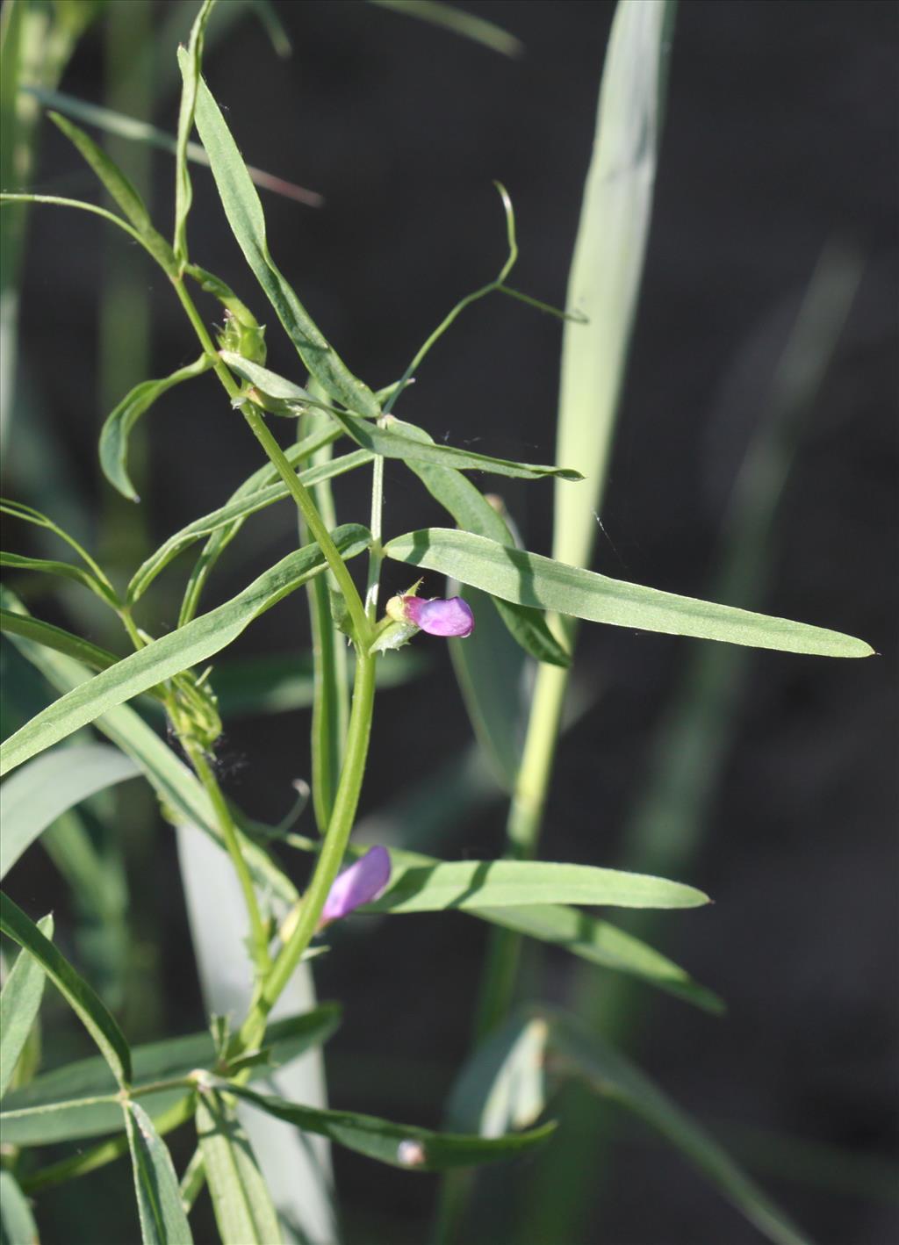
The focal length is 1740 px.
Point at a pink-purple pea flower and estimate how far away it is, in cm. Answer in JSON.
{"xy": [434, 614], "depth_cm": 16.2}
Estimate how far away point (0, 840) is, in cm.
20.0
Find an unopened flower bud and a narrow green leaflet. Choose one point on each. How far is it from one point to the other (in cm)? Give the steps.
Unopened flower bud: pixel (357, 885), depth ≈ 19.5 cm
Narrow green leaflet: pixel (607, 595), depth ≈ 16.3 cm
Gap in the image plane ≈ 4.1 cm
Depth gap = 19.5 - 16.3 = 3.2 cm
Distance = √(gap in the image plane² + depth gap²) = √(4.1² + 3.2²) = 5.2 cm
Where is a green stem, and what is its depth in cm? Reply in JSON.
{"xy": [323, 861], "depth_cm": 17.6}
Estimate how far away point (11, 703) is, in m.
0.23
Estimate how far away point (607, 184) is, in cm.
23.0
